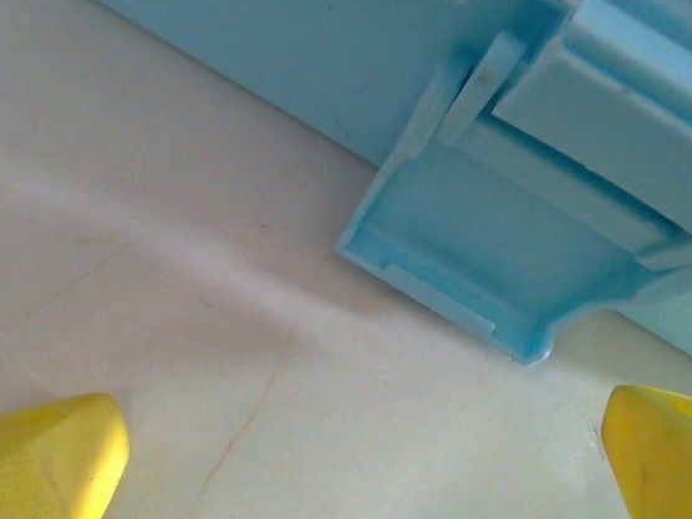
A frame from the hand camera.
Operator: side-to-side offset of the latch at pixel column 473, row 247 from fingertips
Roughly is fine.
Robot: right by 2 cm
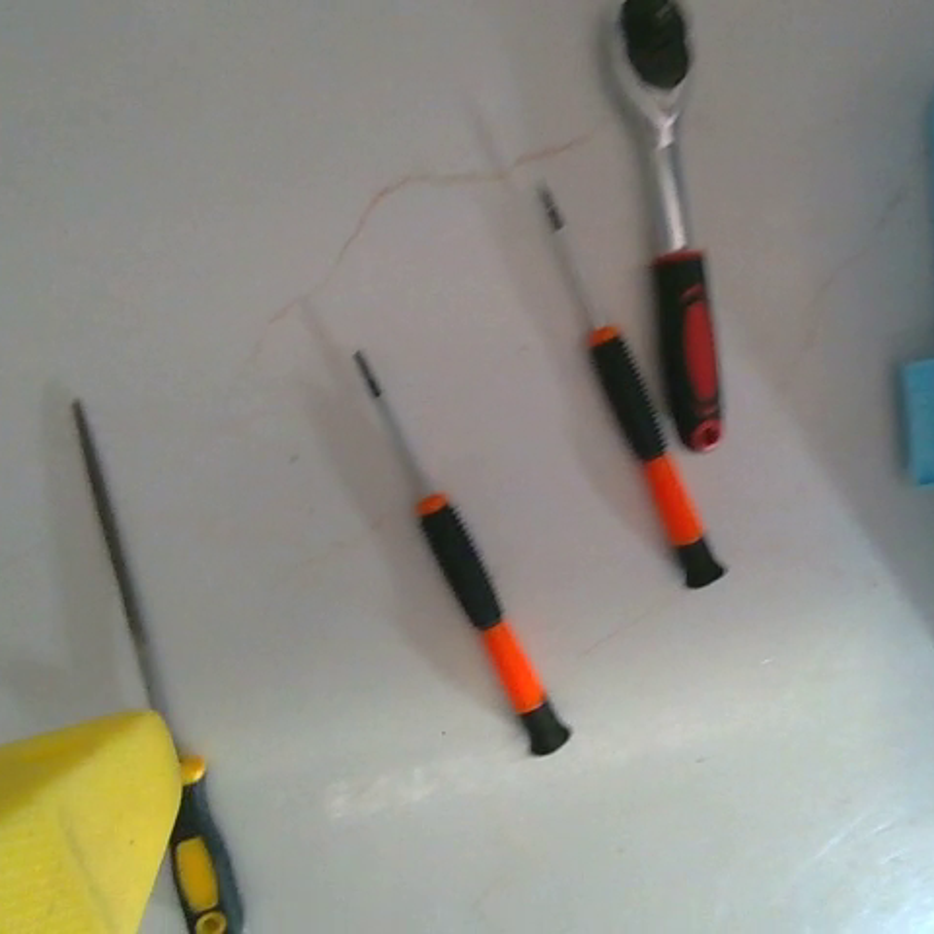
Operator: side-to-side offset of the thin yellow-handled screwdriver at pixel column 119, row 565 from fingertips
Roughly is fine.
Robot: left by 13 cm
